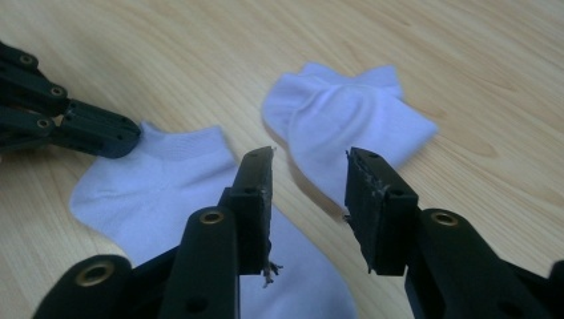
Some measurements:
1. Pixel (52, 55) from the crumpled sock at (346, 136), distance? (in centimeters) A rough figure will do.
That's roughly 24 centimeters.
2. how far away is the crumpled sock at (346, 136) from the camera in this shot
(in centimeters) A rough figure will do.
Close to 18 centimeters.
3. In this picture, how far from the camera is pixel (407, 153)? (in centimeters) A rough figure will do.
Maybe 18 centimeters.
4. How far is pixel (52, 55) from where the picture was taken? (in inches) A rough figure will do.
The depth is 9 inches.
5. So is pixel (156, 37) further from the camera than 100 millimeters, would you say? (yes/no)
Yes.
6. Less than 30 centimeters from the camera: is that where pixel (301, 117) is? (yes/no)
Yes.
